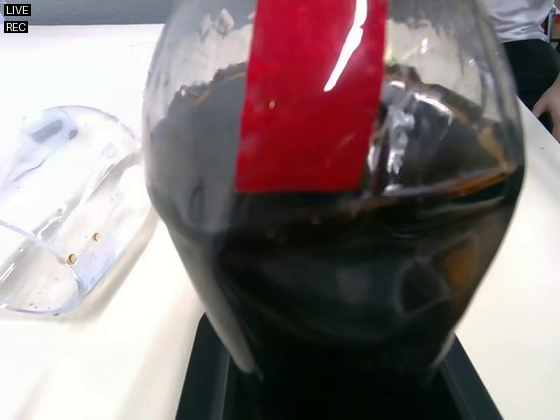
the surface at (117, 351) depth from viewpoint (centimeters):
13.4
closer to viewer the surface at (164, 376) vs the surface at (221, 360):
surface at (221, 360)
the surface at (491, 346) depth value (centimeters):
13.1
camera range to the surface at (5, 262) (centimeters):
17.2
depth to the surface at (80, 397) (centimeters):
12.0
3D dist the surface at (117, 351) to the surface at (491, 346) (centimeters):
14.5
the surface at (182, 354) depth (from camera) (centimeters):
13.2
